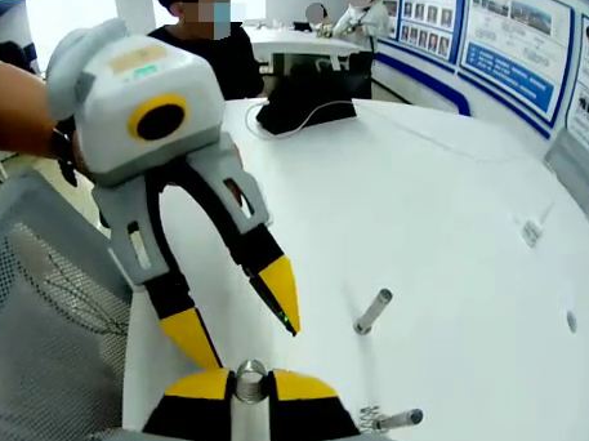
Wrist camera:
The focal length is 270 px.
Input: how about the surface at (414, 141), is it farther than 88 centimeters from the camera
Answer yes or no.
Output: No
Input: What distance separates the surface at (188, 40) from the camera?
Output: 61.6 centimeters
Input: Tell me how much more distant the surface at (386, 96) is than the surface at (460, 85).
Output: 105.3 centimeters
